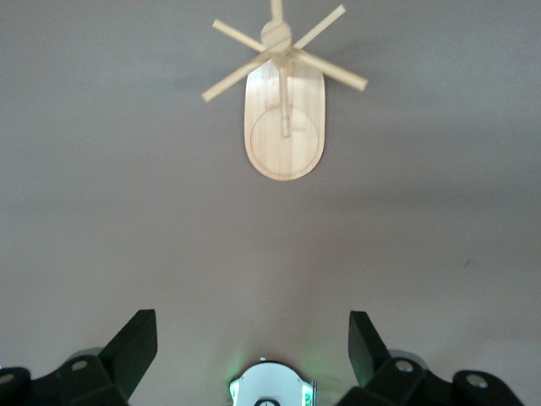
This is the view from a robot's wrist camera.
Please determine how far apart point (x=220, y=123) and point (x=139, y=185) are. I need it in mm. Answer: About 198 millimeters
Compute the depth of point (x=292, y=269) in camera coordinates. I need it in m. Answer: About 0.659 meters
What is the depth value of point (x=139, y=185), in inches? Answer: About 24.5 inches
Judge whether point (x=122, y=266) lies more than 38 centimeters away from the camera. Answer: Yes
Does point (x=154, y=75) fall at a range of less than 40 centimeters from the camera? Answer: No
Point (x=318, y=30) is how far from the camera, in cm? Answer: About 38.1 centimeters
